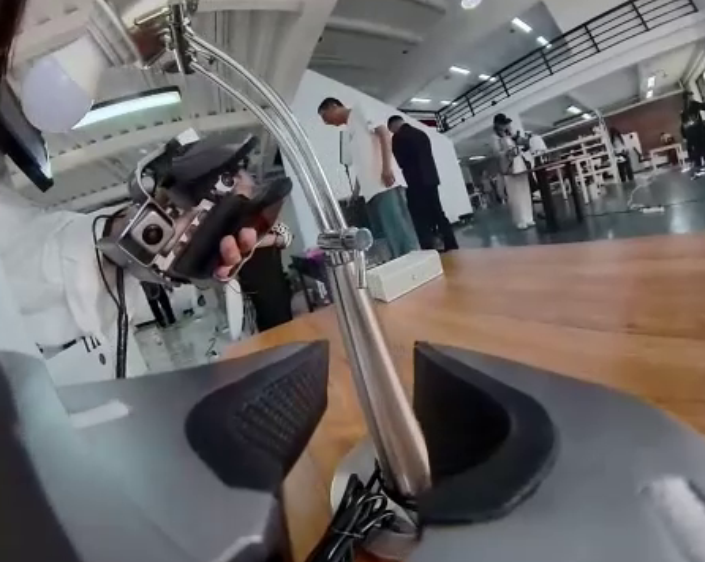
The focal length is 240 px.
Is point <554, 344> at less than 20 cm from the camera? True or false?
False.

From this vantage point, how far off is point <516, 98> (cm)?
376.7

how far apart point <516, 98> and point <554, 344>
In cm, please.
651.4

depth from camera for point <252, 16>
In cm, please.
111.8

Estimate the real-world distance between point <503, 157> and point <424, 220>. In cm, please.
153.5

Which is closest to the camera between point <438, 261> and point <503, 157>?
point <438, 261>

